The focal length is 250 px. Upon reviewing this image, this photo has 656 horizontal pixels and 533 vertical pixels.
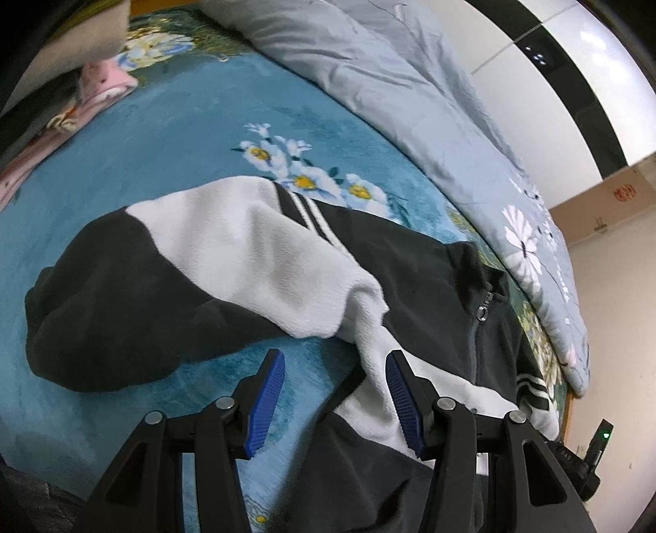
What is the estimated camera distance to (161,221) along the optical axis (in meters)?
0.161

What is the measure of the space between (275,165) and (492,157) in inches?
25.73

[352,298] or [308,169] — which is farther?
[308,169]

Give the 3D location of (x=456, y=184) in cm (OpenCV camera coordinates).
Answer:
(22.9, -18.9, 39.4)

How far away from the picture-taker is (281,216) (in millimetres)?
197

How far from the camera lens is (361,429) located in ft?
0.578

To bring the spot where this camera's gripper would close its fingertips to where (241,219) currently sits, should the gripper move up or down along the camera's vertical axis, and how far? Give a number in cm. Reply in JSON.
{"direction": "up", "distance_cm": 9.0}

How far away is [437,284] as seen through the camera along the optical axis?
0.279 m

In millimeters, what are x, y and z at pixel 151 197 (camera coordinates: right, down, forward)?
(-167, -84, 180)

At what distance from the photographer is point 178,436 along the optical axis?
0.199 ft

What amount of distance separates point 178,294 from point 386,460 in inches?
8.94

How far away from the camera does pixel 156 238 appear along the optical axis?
0.158m

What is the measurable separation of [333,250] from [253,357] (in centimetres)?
10.3

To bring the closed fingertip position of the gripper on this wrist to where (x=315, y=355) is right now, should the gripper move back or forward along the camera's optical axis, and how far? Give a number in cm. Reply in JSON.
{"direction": "forward", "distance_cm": 8.0}

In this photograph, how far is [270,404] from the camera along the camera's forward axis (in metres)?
0.089

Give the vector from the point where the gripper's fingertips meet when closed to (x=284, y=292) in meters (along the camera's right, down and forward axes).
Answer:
(-0.030, -0.032, 0.031)

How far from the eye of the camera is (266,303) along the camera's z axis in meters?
0.155

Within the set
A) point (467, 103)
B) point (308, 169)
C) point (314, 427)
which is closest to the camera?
point (314, 427)

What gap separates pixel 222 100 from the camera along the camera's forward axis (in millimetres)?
247

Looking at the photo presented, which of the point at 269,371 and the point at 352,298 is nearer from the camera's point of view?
the point at 269,371

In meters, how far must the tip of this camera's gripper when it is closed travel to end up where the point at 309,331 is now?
0.028

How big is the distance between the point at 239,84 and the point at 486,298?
47.8 centimetres

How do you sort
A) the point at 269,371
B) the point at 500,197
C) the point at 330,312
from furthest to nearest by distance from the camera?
the point at 500,197 → the point at 330,312 → the point at 269,371

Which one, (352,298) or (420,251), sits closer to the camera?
(352,298)

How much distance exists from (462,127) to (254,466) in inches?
29.72

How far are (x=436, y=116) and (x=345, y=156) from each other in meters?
0.314

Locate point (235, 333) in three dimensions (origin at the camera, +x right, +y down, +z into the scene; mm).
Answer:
(-60, 29, 149)
